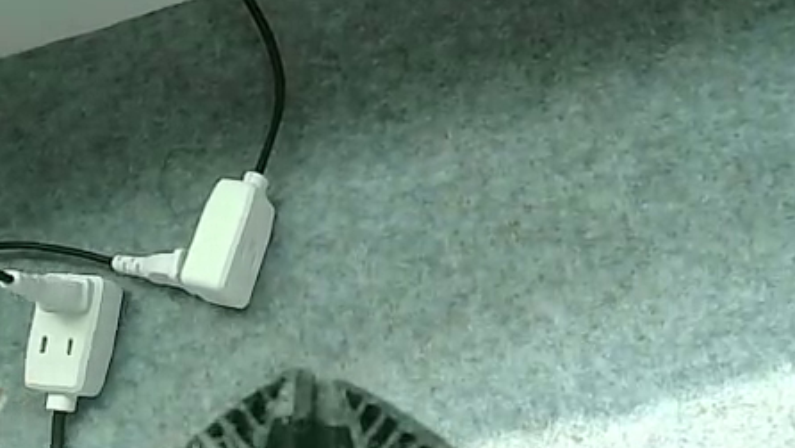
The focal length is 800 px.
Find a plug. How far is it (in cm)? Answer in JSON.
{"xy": [70, 338], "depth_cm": 33.6}
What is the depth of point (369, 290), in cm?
33.7
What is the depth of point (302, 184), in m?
0.36
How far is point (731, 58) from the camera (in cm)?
35.0
